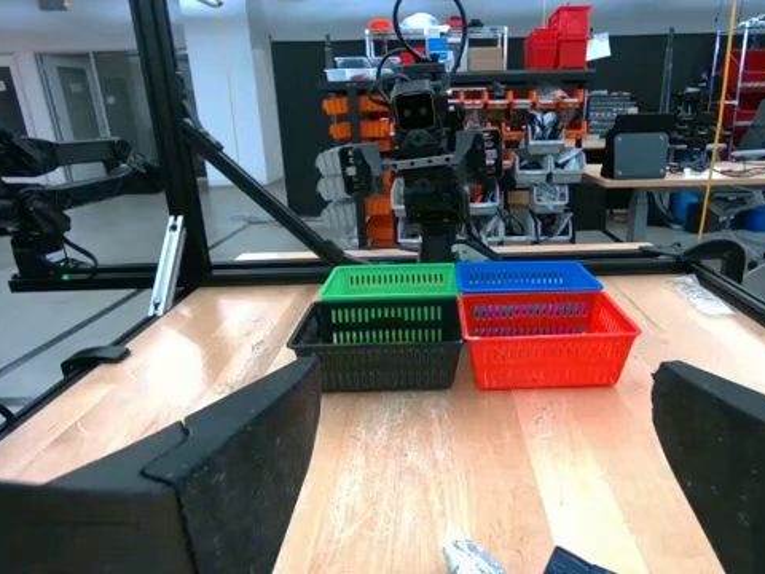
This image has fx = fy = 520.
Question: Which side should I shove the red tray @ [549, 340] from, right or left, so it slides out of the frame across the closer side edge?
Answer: Left.

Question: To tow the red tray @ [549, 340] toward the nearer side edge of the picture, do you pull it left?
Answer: No.

